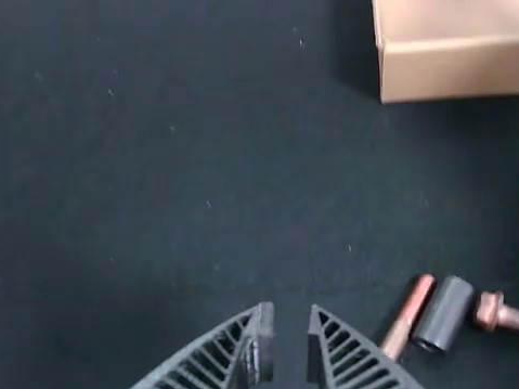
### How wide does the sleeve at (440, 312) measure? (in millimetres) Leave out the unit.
17

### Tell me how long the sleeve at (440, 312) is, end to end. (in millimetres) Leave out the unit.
36

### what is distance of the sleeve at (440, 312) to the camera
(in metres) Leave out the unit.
0.224

